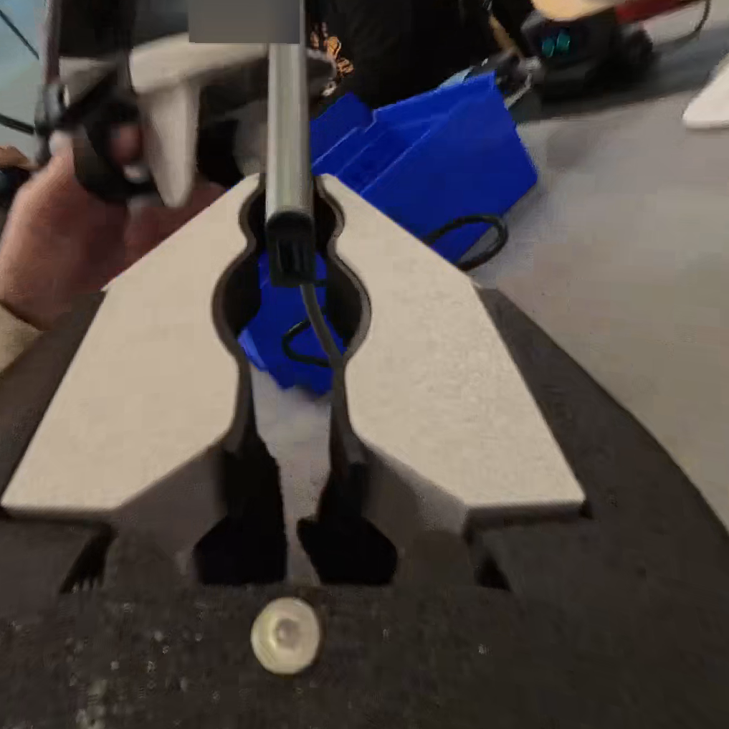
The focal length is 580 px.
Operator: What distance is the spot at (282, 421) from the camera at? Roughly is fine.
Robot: about 47 cm
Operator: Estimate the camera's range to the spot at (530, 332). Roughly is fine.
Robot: about 9 cm
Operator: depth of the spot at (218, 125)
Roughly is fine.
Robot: about 24 cm
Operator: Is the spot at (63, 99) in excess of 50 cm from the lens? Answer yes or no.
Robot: no
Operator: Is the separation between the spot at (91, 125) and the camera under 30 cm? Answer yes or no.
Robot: yes
